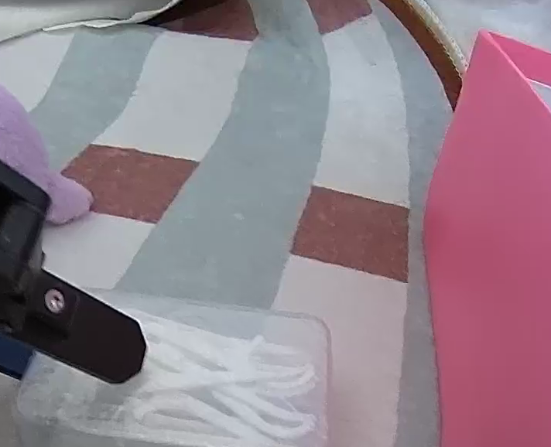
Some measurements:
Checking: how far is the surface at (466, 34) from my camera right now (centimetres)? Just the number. 30.9
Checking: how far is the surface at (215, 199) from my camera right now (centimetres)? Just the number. 29.4
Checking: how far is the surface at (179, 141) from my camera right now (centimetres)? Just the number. 34.2
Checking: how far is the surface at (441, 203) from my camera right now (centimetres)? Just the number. 25.3
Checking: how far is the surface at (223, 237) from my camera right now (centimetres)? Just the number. 26.6
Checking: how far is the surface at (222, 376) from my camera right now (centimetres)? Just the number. 14.1
